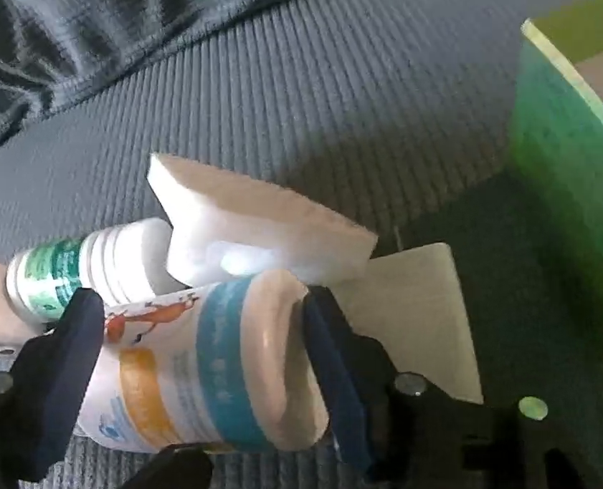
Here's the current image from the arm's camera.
Is the spot at [167, 192] nearer to the point the photo was taken from than the green box located at [586, 178]? -> no
Between the spot at [167, 192] and the green box located at [586, 178], what's the distance? -> 12.5 cm
Which one is deeper in the image, the spot at [82, 207] or the spot at [535, 307]? -> the spot at [82, 207]
Is the spot at [323, 18] farther from the camera than the spot at [193, 364]? -> yes
camera to the spot at [230, 422] distance pls -> 10.0 cm
the depth at the spot at [128, 128]? -> 25.0 cm
